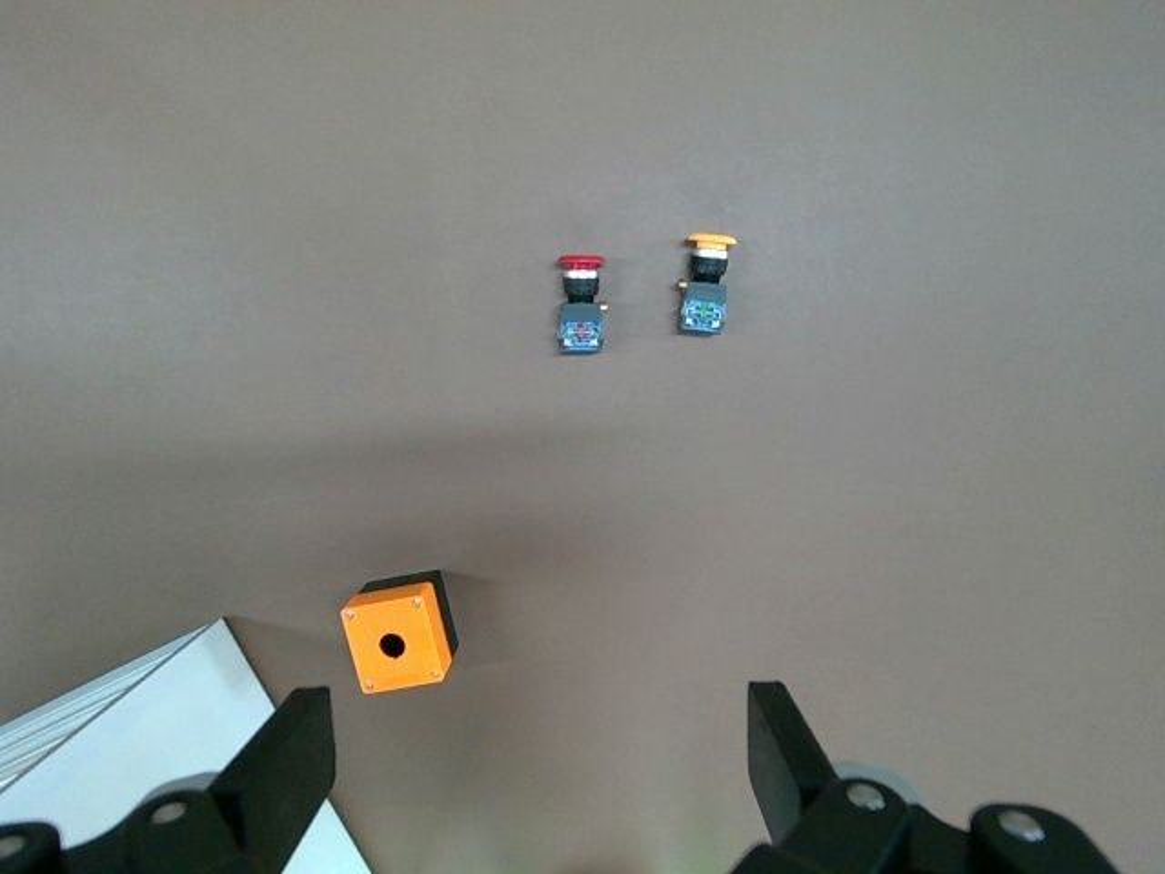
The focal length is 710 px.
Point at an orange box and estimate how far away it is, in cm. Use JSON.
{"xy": [397, 623], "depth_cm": 58.0}
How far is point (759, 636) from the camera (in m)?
0.638
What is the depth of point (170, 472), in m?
0.630
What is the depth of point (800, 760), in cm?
11.6
